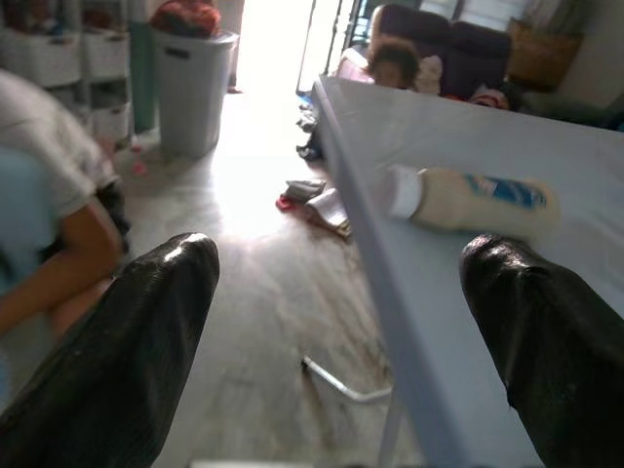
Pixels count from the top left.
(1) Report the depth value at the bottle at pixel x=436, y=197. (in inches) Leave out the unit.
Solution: 12.5
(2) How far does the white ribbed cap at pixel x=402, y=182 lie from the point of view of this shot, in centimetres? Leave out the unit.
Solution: 31.5
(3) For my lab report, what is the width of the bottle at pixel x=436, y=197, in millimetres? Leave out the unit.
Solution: 47
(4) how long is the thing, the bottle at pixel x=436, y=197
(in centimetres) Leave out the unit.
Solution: 15.3
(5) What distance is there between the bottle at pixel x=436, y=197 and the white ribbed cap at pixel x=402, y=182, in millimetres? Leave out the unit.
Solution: 30
